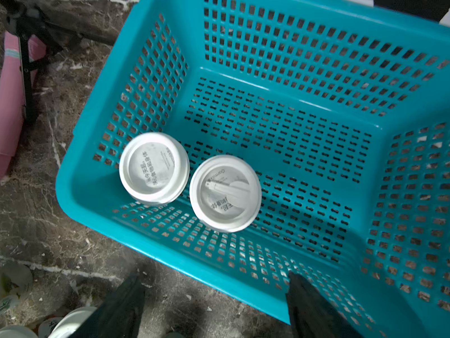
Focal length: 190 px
What is the depth value of the pink slim bottle in cm?
27.1 centimeters
What's the actual width across the yogurt cup at 225,194 in cm?
6.8 centimeters
Taking depth into account, what's the distance between the black tripod at 27,20 and the basket at 338,92 in cm?
40.4 centimeters
